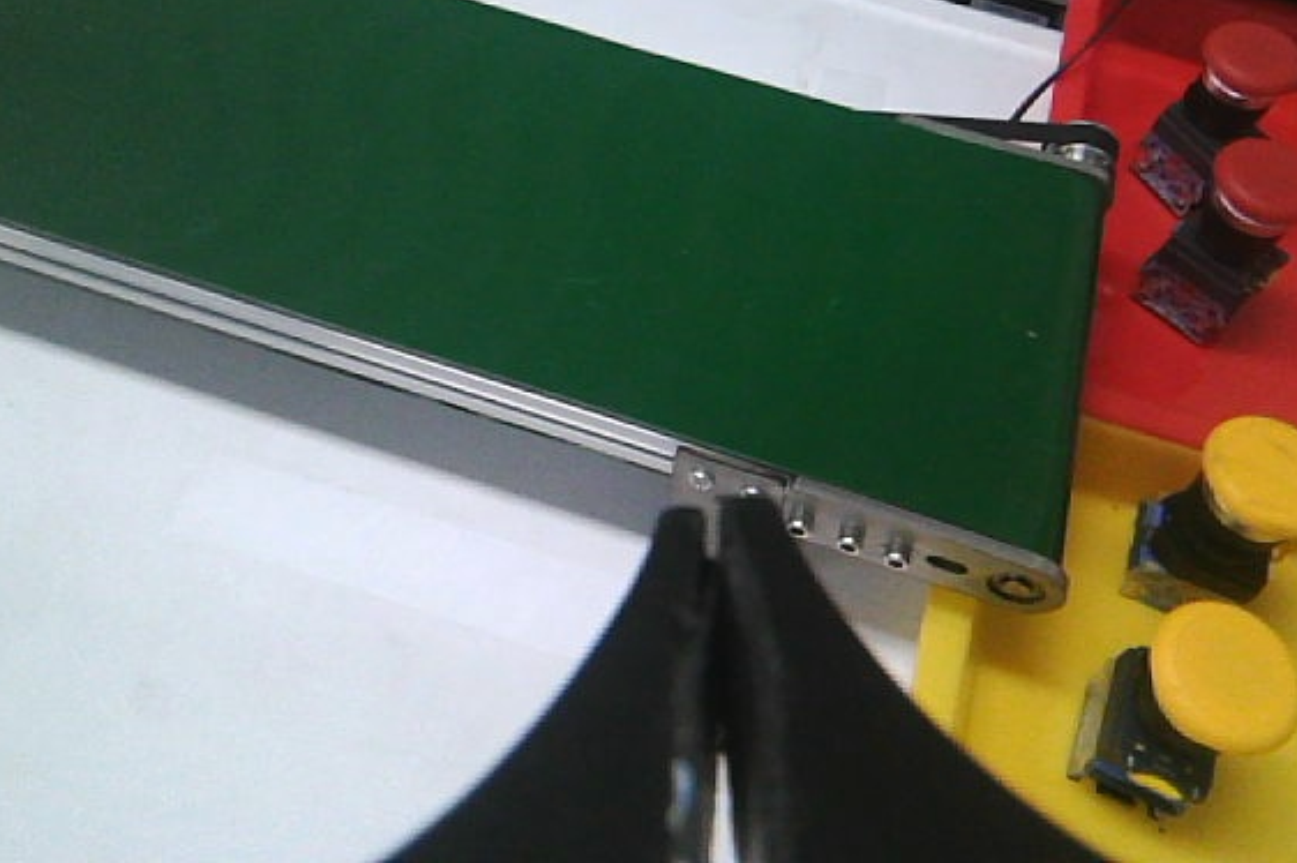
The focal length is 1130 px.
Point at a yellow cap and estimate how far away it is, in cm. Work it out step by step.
Position in the image: (1226, 677)
Endpoints: (1226, 603), (1226, 751)
Size in the image = 751 − 603 = 148 px
Physical size ≈ 3.6 cm
Depth = focal length × physical size ÷ size in the image = 1130 × 3.6 ÷ 148 = 27.5 cm
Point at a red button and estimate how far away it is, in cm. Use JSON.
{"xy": [1256, 61], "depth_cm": 42.8}
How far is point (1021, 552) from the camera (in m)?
0.31
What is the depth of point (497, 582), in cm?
36.5
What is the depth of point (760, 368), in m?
0.34
